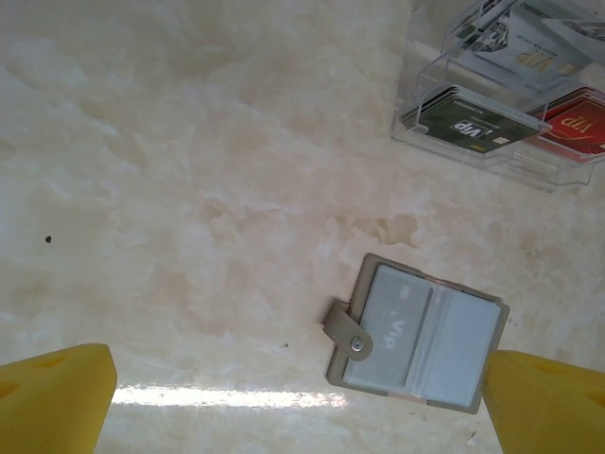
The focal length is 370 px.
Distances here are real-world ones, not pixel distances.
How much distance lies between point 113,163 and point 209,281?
0.096 m

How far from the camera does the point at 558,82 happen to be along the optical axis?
26.2cm

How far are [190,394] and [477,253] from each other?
0.870 ft

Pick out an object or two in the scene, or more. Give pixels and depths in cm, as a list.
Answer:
- pale card (402, 320): 29.8 cm
- red card (578, 123): 28.8 cm

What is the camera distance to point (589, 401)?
6.6 cm

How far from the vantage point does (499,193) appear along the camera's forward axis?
13.36 inches

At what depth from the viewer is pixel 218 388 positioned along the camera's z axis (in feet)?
0.841

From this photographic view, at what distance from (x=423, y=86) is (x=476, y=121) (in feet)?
0.185

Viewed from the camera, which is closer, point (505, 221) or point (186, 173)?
point (186, 173)

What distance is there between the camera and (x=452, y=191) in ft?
1.050

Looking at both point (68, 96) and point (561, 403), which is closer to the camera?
point (561, 403)

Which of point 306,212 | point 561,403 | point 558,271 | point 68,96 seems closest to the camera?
point 561,403

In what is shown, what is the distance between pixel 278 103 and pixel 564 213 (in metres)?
0.313

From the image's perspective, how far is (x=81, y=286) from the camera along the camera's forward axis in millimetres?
224

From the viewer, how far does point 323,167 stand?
0.277m

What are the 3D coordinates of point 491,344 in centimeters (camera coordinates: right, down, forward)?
(17.6, 10.3, 33.3)

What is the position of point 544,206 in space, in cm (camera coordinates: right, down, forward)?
(24.4, -2.3, 36.1)

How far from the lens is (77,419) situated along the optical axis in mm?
80
